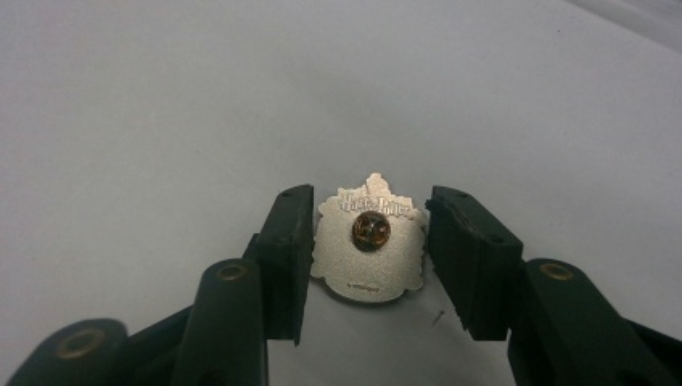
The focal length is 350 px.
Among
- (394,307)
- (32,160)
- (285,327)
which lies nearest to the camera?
(285,327)

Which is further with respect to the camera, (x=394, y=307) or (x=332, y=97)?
(x=332, y=97)

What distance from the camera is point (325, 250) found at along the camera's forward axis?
94 mm

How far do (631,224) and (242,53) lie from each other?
0.487 feet

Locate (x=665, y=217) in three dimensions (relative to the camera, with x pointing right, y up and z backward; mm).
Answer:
(106, -8, -112)

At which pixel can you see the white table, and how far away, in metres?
(161,103), 0.129 metres

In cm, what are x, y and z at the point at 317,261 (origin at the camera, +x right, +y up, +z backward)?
(-0.6, -1.8, -9.3)

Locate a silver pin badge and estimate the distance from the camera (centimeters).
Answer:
(369, 269), 9.2 centimeters

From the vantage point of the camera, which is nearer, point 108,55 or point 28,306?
point 28,306

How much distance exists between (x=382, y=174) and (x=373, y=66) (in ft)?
0.143

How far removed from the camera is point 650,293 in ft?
0.346

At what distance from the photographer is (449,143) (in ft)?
0.399

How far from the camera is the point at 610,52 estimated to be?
132mm

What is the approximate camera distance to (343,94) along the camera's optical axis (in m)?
0.129

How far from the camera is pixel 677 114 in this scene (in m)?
0.123

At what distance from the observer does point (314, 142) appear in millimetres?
123

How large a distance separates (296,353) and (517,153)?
0.097 metres

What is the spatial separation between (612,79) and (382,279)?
0.383 ft

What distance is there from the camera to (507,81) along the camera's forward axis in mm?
129
